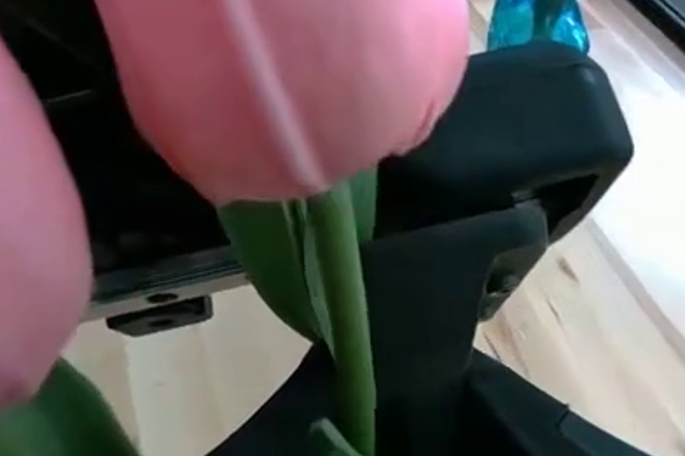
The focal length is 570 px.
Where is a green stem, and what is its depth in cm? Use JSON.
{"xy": [339, 283], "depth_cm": 7.5}
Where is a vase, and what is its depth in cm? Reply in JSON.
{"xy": [537, 13], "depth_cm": 42.4}
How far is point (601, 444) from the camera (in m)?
0.066
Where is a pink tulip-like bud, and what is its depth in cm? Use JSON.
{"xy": [292, 58], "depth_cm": 4.9}
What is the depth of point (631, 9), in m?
0.634
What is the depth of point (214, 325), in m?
0.368
